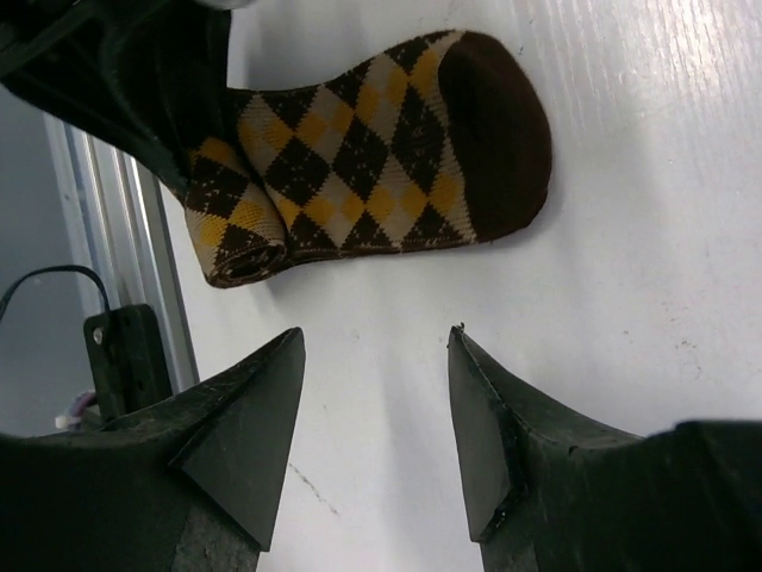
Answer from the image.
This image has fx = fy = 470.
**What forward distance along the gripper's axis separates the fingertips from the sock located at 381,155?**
8.4 cm.

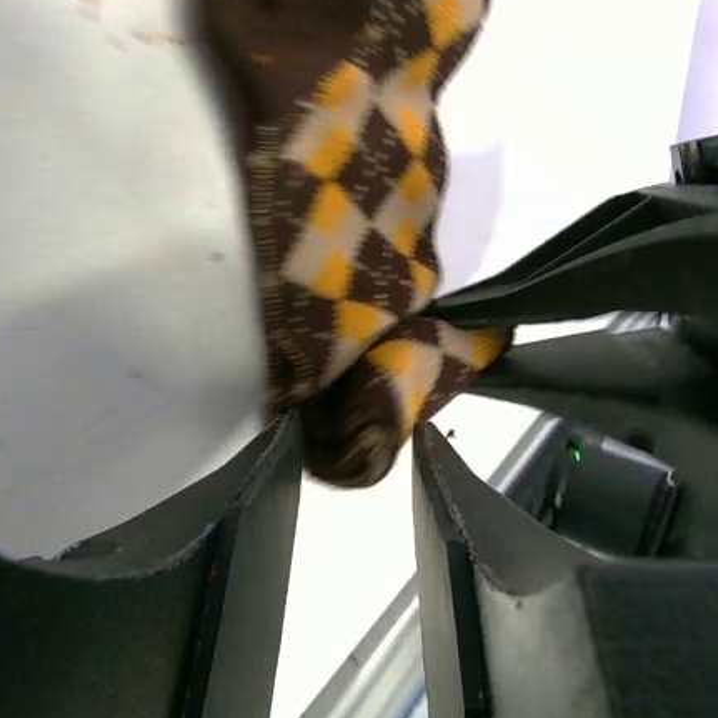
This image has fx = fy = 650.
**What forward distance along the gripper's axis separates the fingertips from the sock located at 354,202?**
5.4 cm.

